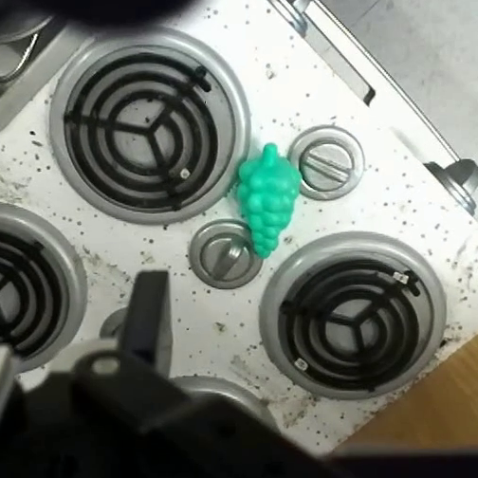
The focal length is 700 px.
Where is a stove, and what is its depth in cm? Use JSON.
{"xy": [353, 295], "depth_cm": 48.7}
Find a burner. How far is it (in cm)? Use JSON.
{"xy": [147, 121], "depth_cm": 46.5}
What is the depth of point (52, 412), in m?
0.11
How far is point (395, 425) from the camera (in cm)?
50.7
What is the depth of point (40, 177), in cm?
48.3
